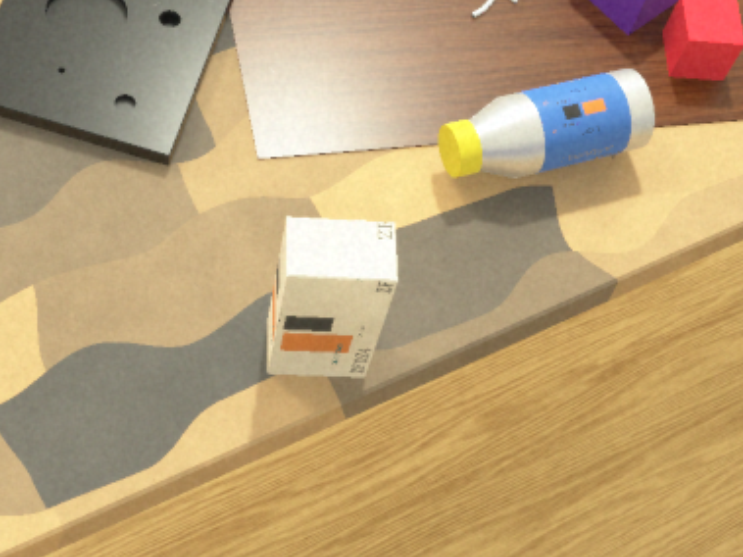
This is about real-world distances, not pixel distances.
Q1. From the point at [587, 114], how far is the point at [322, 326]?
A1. 21 centimetres

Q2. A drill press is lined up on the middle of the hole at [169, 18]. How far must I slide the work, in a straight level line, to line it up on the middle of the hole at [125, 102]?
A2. 7 centimetres

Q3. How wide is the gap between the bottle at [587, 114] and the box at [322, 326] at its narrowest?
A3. 10 centimetres

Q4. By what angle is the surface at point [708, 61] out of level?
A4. 90°

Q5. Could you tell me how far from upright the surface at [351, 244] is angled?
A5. 90°

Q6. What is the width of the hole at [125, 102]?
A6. 1 centimetre

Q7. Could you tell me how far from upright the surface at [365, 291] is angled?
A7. 0°

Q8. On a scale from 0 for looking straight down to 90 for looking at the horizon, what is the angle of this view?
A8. 31°

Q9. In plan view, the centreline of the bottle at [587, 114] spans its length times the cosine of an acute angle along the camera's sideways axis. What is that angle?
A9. 21°

